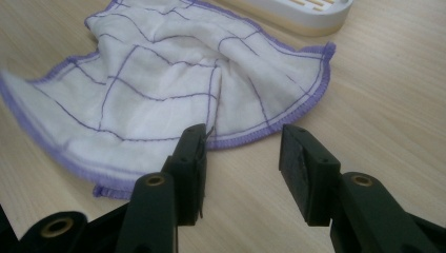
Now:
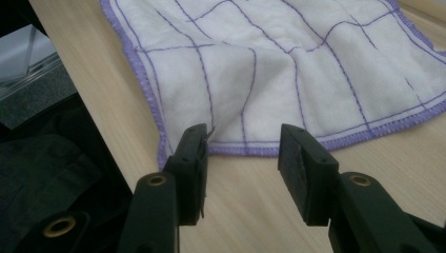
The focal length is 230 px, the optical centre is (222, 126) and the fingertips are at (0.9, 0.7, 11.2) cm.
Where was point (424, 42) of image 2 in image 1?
[287, 49]
